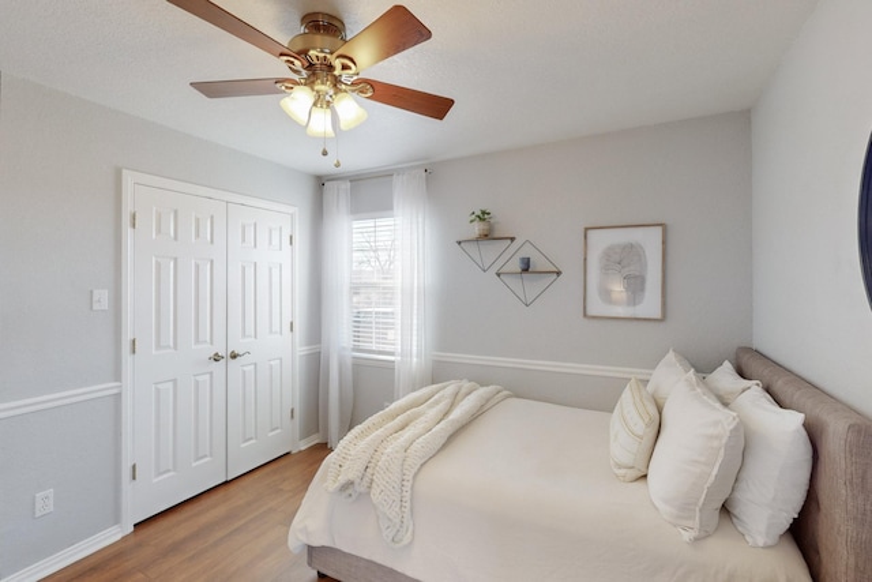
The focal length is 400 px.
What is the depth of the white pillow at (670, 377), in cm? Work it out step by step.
Opposite edges: (683, 356), (651, 396)
Real span ≈ 27.2 cm
Apparent span = √((683 - 651)² + (396 - 356)²) = 51 px
Depth = focal length · real span / apparent span = 400 · 27.2 / 51 = 213.3 cm
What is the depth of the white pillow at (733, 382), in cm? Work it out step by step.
Opposite edges: (726, 405), (758, 380)
Real span ≈ 18.9 cm
Apparent span = √((758 - 726)² + (405 - 380)²) = 41 px
Depth = focal length · real span / apparent span = 400 · 18.9 / 41 = 184.4 cm
